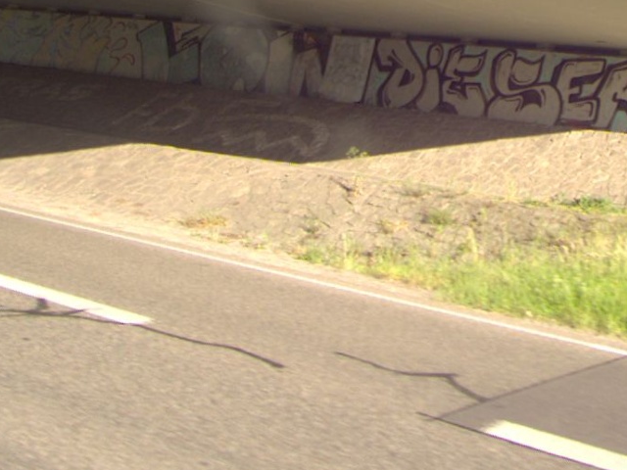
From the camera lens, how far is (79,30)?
3304 centimetres

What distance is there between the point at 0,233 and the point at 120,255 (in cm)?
162

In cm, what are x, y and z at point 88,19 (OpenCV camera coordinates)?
(-724, -686, 3277)

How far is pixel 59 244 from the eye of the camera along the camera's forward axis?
37.2ft

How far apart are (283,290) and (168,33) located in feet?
72.1

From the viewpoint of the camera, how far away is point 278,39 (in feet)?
90.7

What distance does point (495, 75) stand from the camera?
916 inches

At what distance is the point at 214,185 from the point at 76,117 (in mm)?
11281

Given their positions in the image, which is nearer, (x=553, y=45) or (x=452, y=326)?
(x=452, y=326)

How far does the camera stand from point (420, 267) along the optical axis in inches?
492

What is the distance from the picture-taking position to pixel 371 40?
25.7 m

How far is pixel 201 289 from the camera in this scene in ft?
30.7

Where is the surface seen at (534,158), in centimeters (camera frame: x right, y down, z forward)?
(472, -157, 2018)

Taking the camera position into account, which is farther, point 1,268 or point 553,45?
point 553,45

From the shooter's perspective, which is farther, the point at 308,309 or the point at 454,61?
the point at 454,61

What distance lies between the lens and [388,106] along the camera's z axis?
2532 cm

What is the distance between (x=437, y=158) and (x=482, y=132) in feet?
4.57

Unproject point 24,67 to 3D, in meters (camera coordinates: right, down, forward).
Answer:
(-9.73, -5.59, 34.73)

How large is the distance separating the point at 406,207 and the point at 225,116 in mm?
11057

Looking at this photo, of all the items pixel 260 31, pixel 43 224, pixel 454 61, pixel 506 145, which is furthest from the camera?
pixel 260 31

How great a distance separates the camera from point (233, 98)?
88.4 ft

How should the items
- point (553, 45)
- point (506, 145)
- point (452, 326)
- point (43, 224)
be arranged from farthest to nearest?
point (553, 45) → point (506, 145) → point (43, 224) → point (452, 326)

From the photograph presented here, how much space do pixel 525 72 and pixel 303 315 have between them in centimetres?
1581
